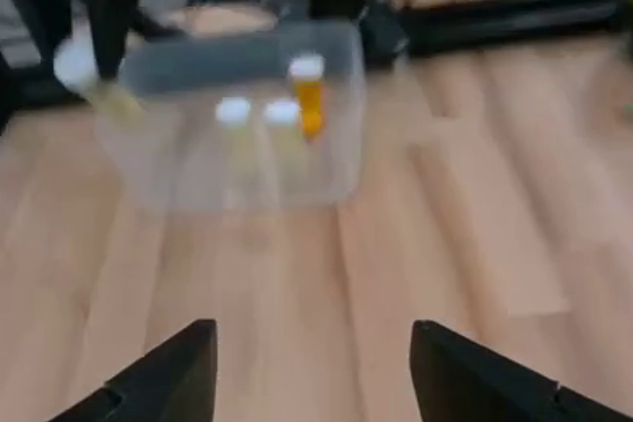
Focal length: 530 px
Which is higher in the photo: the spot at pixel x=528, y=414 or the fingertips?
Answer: the fingertips
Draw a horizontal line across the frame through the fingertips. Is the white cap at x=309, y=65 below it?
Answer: no
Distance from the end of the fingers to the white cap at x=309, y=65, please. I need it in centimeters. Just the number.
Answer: 35.3
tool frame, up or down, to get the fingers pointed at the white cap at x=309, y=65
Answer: up
